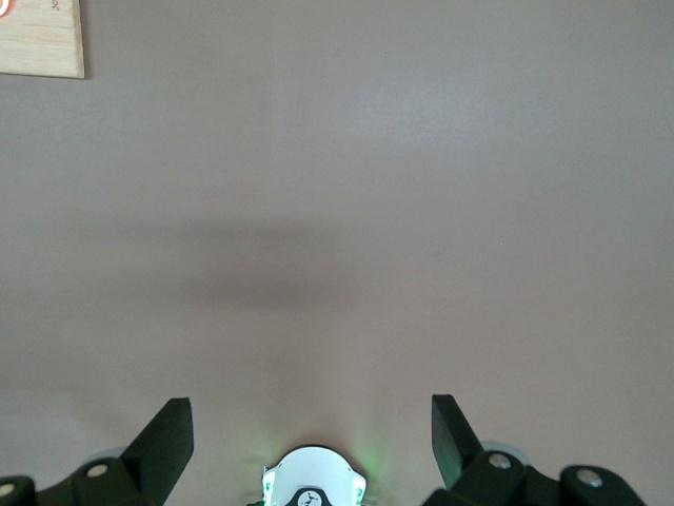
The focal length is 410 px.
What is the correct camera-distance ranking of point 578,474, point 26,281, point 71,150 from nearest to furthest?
point 578,474 → point 71,150 → point 26,281

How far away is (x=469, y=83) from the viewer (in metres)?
0.589

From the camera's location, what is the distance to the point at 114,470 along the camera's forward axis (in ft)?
0.342

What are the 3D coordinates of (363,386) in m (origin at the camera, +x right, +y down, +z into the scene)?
(0.042, 0.229, 0.709)

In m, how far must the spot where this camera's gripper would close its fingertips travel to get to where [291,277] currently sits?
0.506

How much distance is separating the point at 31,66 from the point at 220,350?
0.509 meters

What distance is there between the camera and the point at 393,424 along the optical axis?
2.380 ft

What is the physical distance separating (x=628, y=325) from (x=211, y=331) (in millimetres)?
698

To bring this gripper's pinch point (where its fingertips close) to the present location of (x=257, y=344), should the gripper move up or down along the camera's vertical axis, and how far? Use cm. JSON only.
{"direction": "down", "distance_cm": 9.3}

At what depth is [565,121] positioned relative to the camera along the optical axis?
1.965ft

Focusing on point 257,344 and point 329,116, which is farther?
point 257,344

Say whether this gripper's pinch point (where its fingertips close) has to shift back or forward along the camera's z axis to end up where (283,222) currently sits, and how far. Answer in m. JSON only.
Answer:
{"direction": "forward", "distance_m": 0.480}

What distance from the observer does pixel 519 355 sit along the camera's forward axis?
2.259 ft

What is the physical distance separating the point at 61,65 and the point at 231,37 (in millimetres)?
246

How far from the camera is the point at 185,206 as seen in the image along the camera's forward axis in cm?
64.1

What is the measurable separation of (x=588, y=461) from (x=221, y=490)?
0.681 m

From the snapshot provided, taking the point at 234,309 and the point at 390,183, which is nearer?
the point at 390,183

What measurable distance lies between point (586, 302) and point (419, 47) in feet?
1.574

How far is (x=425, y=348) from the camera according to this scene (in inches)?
27.13

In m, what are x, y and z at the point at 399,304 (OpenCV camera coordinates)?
(0.099, 0.081, 0.672)

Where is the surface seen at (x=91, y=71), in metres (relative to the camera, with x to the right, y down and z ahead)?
(-0.367, -0.271, 0.595)

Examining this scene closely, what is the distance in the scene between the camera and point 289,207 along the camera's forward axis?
0.638 metres

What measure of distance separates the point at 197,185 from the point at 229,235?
9.2 centimetres

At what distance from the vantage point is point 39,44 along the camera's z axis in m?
0.573

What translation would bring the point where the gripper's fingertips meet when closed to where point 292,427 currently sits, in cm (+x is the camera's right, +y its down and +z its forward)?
(-7.4, 25.1, 56.8)

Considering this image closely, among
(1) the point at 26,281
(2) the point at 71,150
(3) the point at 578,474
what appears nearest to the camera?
(3) the point at 578,474

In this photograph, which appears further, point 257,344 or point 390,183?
point 257,344
